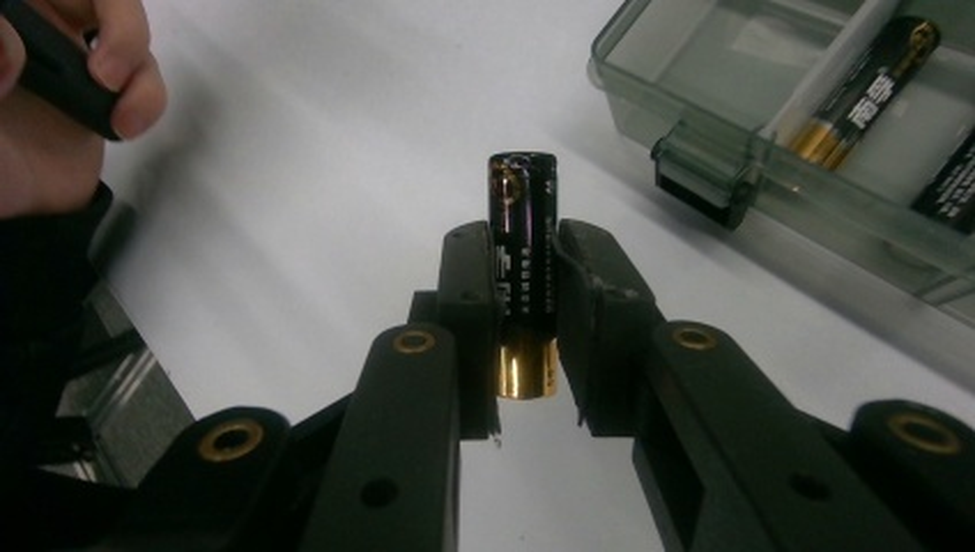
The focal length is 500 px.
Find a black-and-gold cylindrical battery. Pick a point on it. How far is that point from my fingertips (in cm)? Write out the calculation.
Where the fingertips would meet: pixel (526, 304), depth ≈ 11.2 cm
Black-and-gold cylindrical battery: pixel (523, 180), depth ≈ 10.0 cm
Ahead = object depth - fingertip depth = 10.0 - 11.2 = -1.2 cm
Right of the fingertips ≈ -0.2 cm
Down from the fingertips ≈ -2.5 cm
Total distance = sqrt(ahead^2 + right^2 + down^2) = sqrt((-1.2)^2 + (-0.2)^2 + (-2.5)^2) = 2.8 cm
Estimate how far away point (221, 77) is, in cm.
24.6
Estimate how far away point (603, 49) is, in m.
0.13
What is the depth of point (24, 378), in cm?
21.6
